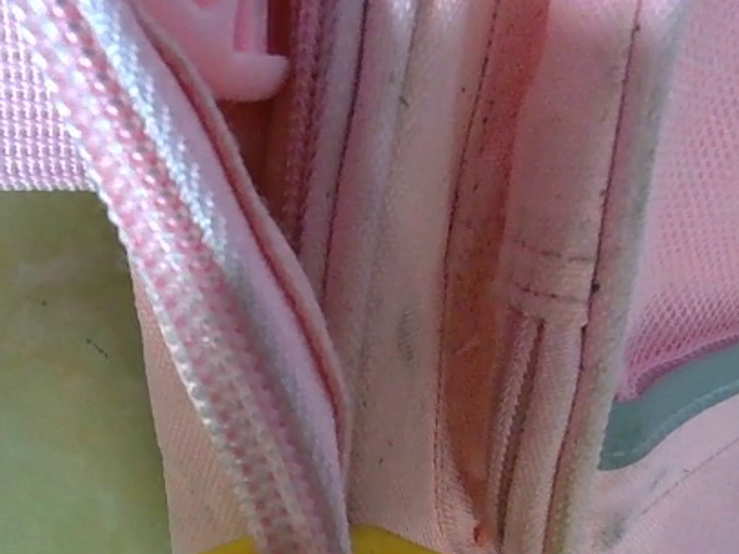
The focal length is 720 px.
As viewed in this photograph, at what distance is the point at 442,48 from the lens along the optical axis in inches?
3.57

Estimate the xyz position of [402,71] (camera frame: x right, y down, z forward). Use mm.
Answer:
(4, -25, 87)

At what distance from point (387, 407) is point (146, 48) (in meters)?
0.06

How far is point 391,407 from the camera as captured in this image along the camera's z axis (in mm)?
103

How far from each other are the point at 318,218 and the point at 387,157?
11 mm

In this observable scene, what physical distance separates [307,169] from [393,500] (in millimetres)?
52

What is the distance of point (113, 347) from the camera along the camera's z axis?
4.82 inches

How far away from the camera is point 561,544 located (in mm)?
107

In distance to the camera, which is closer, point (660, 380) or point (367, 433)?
point (367, 433)

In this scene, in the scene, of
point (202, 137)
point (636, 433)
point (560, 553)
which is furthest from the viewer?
point (636, 433)

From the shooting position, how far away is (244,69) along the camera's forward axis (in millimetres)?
77

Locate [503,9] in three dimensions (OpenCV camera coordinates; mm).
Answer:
(18, -35, 97)

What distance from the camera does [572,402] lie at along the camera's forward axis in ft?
0.33

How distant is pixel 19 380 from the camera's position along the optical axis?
11.0cm

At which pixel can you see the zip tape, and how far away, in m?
(256, 335), 0.063 m

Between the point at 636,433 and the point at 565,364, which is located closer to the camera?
the point at 565,364

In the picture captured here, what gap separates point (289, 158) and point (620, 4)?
0.142ft

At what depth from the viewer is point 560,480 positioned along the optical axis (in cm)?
10.3
